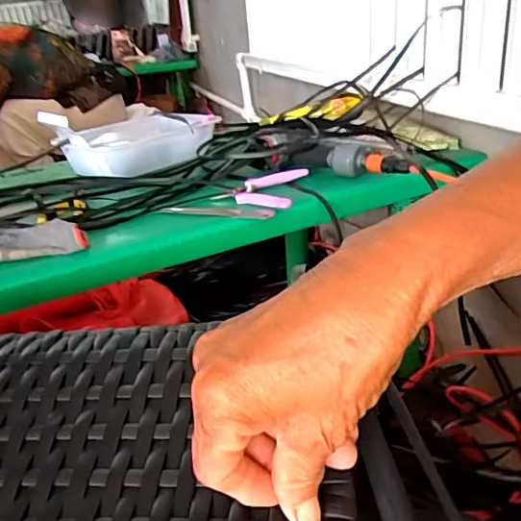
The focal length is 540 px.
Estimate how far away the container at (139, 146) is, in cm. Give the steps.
Edges: (38, 120), (220, 120)
Physical size ≈ 34.1 cm
Size in the image = 220 - 38 = 182 px
Distance = focal length · physical size / size in the image = 540 · 34.1 / 182 = 101.2 cm
